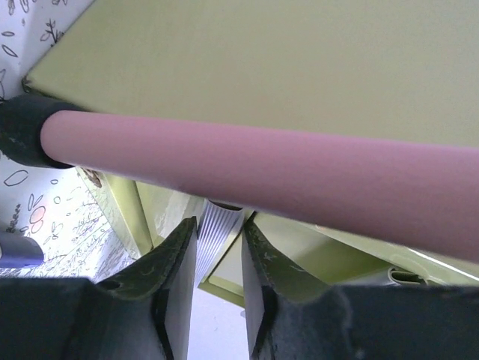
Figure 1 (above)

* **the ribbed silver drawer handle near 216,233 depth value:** 0.142 m
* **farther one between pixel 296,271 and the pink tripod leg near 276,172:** pixel 296,271
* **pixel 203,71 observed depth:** 0.096 m
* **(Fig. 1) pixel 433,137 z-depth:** 0.102 m
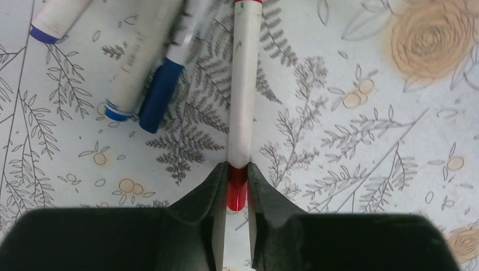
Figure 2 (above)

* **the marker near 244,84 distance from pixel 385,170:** 0.102 m
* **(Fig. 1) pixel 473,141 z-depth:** 0.103 m
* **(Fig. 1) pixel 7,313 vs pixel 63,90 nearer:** pixel 7,313
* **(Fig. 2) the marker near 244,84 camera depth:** 0.129 m
